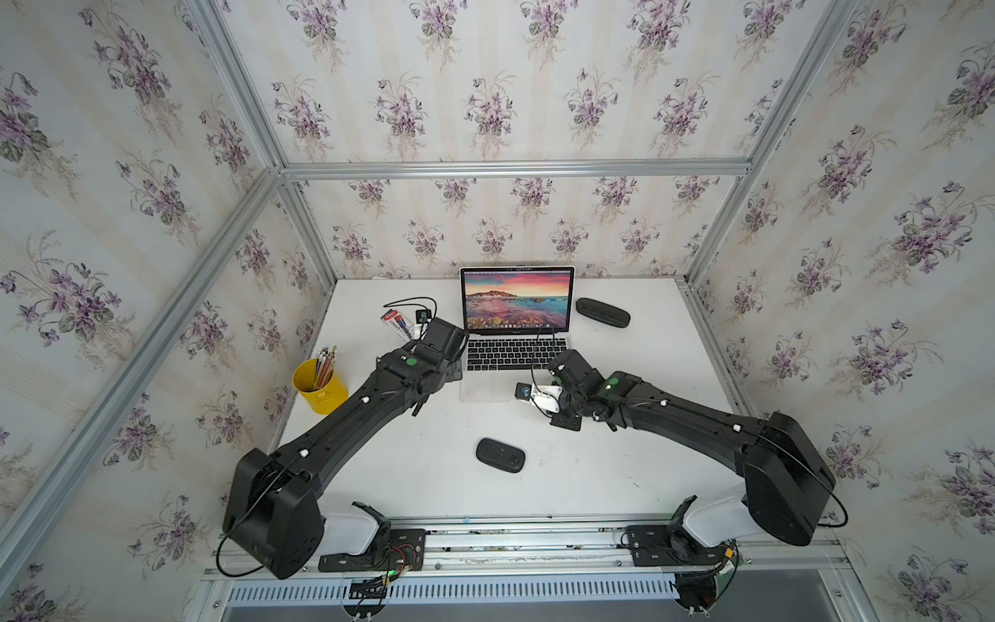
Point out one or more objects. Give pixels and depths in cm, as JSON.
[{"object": "black oblong case", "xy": [609, 314], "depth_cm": 110.3}, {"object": "yellow pencil cup", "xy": [302, 375], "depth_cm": 89.4}, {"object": "pencils in cup", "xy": [327, 355], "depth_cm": 83.7}]
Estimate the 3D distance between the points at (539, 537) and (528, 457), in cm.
16.0
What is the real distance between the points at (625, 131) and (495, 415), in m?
0.770
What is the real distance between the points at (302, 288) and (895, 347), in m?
1.360
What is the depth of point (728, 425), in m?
0.482
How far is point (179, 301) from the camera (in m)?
0.648
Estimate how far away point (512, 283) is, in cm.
100.7
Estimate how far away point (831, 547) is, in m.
0.764
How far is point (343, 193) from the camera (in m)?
1.049
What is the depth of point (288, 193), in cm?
98.5
